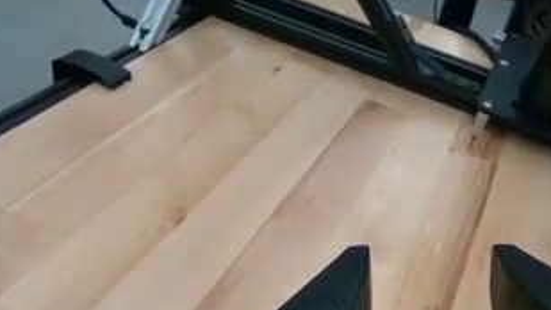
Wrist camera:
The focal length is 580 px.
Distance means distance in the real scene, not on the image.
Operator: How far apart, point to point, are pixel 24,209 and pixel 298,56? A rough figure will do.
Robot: approximately 31cm
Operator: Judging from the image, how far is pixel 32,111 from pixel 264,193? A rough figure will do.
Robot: approximately 19cm
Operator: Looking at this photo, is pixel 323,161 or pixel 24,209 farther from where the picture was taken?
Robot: pixel 323,161
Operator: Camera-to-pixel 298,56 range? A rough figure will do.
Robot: approximately 60cm
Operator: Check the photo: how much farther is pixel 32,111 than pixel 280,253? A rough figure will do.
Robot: approximately 9cm
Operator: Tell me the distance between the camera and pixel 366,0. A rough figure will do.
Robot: approximately 56cm
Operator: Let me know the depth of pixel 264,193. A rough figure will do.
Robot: approximately 43cm
